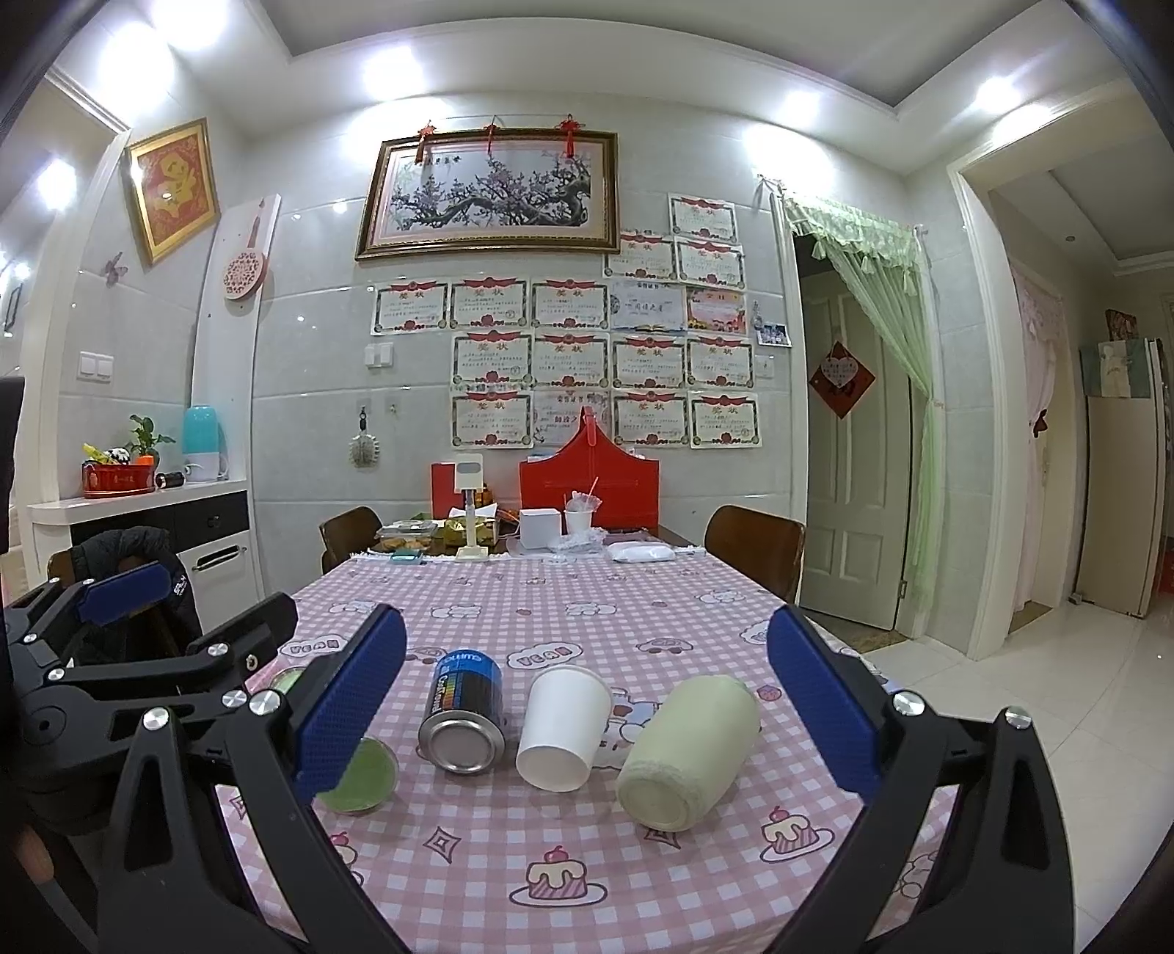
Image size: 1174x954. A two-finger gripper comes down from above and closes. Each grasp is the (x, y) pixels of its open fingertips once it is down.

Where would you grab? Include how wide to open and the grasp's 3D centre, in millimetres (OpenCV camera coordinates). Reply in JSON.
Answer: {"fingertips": [[420, 708], [514, 707]], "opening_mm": 80, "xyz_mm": [-97, 188, 332]}

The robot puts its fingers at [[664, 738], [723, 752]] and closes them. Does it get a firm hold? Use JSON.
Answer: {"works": false, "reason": "too_narrow"}

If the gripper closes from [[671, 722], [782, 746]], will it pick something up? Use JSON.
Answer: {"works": false, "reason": "finger_hits_object"}

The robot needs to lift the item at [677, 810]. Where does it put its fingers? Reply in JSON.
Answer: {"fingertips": [[638, 729], [752, 760]]}

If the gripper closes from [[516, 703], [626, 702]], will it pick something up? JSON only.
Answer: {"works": true}

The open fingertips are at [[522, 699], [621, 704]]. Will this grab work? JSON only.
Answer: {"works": true}

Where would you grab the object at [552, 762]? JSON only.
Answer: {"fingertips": [[517, 707], [612, 730]]}

